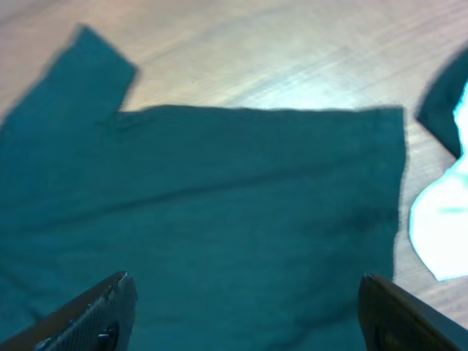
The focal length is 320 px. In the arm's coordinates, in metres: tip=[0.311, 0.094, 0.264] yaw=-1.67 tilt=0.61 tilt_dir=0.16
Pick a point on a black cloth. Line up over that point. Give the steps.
Black cloth: at (436, 116)
Where the gripper would land: (288, 241)
Offset right in the picture ≈ 0.161 m
Offset up in the picture ≈ 0.135 m
Picture right, in the arm's axes = (cos(yaw), sin(yaw)) = (cos(-1.67), sin(-1.67)) = (-0.099, -0.995)
Picture up, in the arm's axes = (-sin(yaw), cos(yaw)) = (0.995, -0.099)
Move = offset right × picture right + offset up × picture up = 0.161 × (-0.099, -0.995) + 0.135 × (0.995, -0.099) = (0.118, -0.174) m
Target = tip + move = (0.311, 0.094) + (0.118, -0.174) = (0.429, -0.080) m
Distance to move = √(0.118² + (-0.174)²) = 0.210 m
Lined up before moving (within 0.02 m)? 0.210 ≥ 0.02, so no
